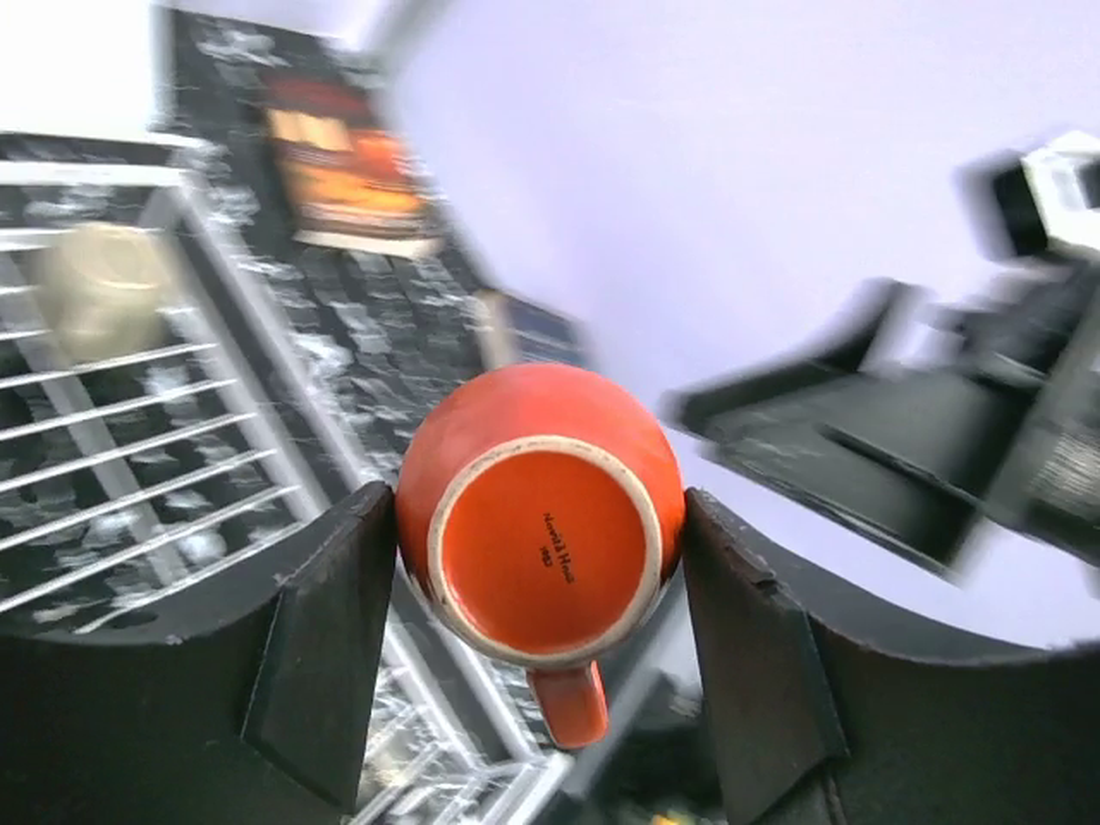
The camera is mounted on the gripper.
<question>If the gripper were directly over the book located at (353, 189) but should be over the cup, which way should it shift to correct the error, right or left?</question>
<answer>right</answer>
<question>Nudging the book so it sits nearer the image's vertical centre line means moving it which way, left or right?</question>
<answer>right</answer>
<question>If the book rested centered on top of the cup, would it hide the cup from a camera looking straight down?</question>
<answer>yes</answer>
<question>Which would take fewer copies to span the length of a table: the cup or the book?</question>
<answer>the book</answer>
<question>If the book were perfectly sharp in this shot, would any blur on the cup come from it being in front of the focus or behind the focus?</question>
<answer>in front of the focus</answer>
